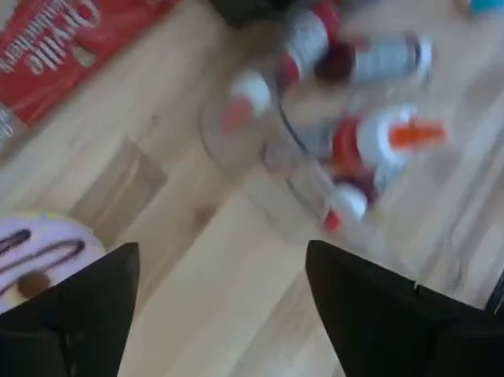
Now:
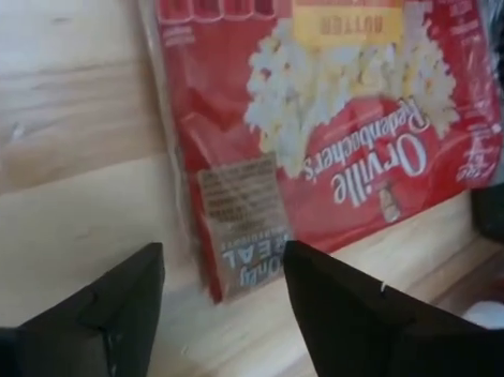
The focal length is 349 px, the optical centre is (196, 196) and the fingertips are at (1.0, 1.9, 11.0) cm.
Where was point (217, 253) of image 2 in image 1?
out of view
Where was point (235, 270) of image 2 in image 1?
out of view
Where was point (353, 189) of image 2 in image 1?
[47, 59]
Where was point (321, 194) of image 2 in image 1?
[21, 75]
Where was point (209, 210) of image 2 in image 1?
out of view
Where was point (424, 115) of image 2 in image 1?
out of view
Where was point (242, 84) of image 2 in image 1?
out of view
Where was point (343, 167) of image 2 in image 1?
[33, 49]
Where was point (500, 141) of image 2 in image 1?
out of view
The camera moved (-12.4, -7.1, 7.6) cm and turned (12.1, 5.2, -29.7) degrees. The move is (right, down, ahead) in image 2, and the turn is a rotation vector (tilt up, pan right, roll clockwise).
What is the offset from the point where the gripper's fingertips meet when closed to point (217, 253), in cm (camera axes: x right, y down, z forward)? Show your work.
In image 1: out of view, so can't triangulate
Estimated depth ≈ 11.2 cm
Right of the camera = (x - centre x) × depth / focal length = (217 - 196) × 11.2 / 349 = 0.7 cm
Down from the camera = (y - centre y) × depth / focal length = (253 - 196) × 11.2 / 349 = 1.8 cm
From the fingertips = (right, down, depth) - fingertips = (0.7, 1.8, 11.2) - (1.0, 1.9, 11.0) = (-0.3, -0.1, 0.2) cm
Is that point where the fingertips would close? yes
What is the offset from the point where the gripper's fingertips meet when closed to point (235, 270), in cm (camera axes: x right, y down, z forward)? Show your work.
In image 1: out of view, so can't triangulate
Estimated depth ≈ 11.5 cm
Right of the camera = (x - centre x) × depth / focal length = (235 - 196) × 11.5 / 349 = 1.3 cm
Down from the camera = (y - centre y) × depth / focal length = (270 - 196) × 11.5 / 349 = 2.4 cm
From the fingertips = (right, down, depth) - fingertips = (1.3, 2.4, 11.5) - (1.0, 1.9, 11.0) = (0.3, 0.5, 0.5) cm
Is that point where the fingertips would close? yes
